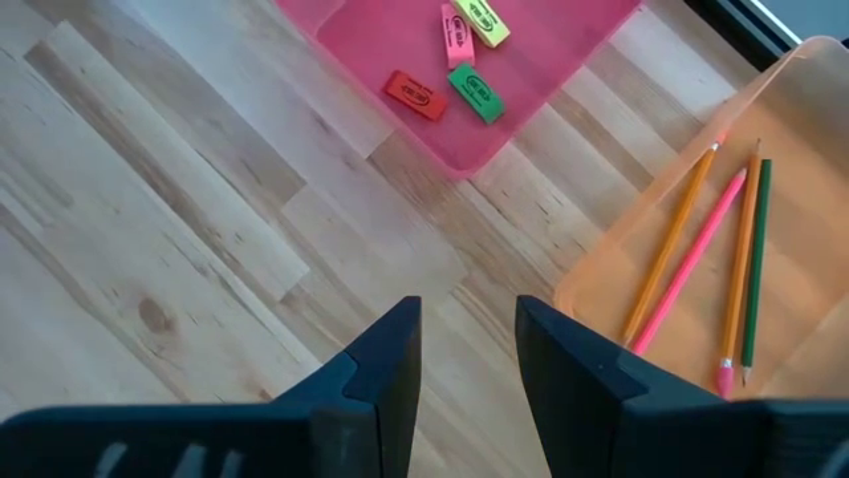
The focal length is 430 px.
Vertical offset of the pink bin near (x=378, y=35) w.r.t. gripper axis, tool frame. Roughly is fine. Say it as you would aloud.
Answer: Up by four inches.
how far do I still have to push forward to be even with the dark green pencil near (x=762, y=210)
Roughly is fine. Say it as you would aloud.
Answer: Nine inches.
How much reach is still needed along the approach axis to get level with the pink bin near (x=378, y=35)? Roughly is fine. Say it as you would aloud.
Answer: Eleven inches.
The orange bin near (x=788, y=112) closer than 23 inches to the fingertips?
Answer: Yes.
